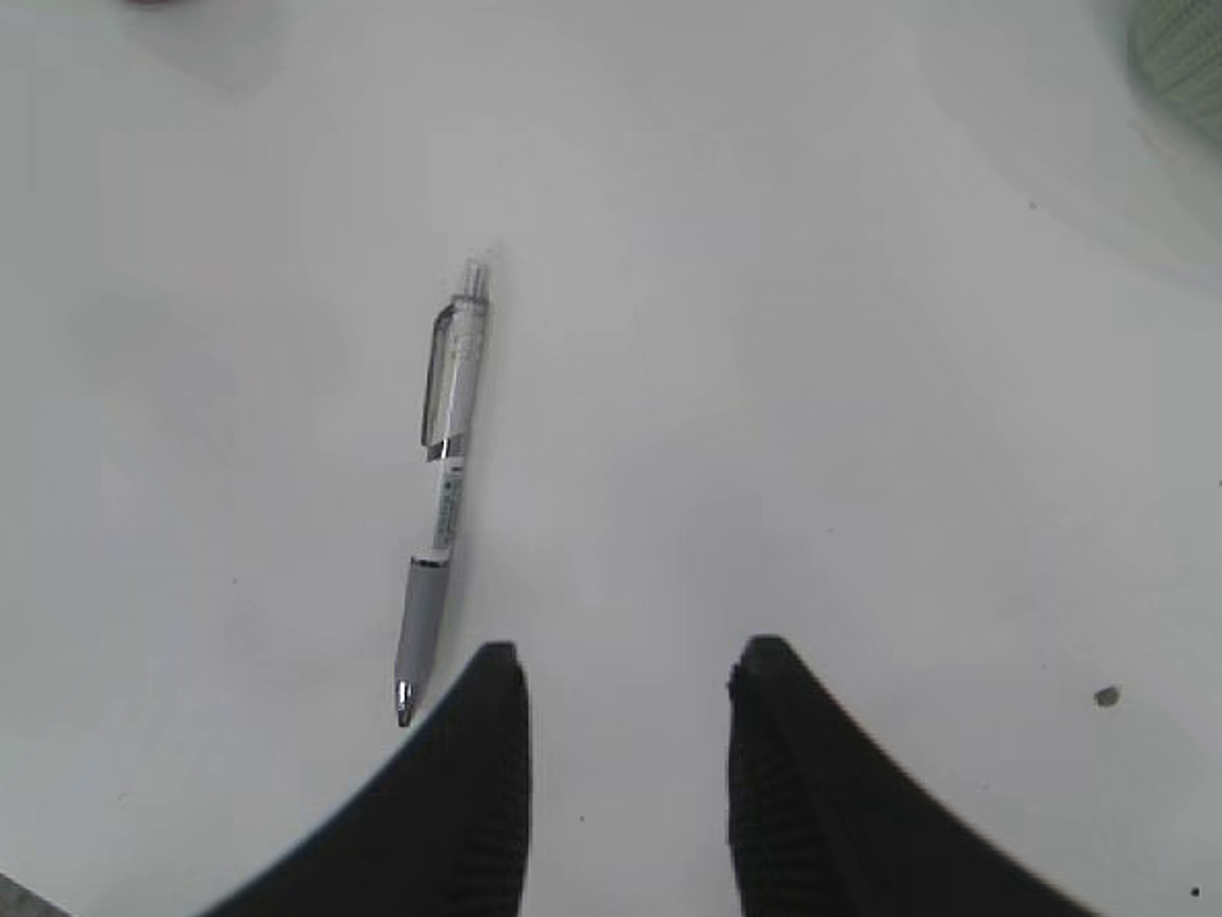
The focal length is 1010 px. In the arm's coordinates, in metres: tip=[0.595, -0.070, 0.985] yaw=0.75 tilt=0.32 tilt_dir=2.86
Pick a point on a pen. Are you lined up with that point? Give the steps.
Pen: at (461, 325)
Spot straight below the gripper: (717, 442)
Gap right in the picture ≈ -0.079 m
Gap up in the picture ≈ 0.035 m
Picture right, in the arm's axes = (cos(yaw), sin(yaw)) = (cos(0.75), sin(0.75)) = (0.732, 0.682)
Picture up, in the arm's axes = (-sin(yaw), cos(yaw)) = (-0.682, 0.732)
Move = gap right × picture right + gap up × picture up = -0.079 × (0.732, 0.682) + 0.035 × (-0.682, 0.732) = (-0.082, -0.028) m
New position = tip + move = (0.595, -0.070) + (-0.082, -0.028) = (0.513, -0.098) m
Length of the move = √((-0.082)² + (-0.028)²) = 0.087 m
Lined up (within 0.02 m)? 0.087 ≥ 0.02, so no
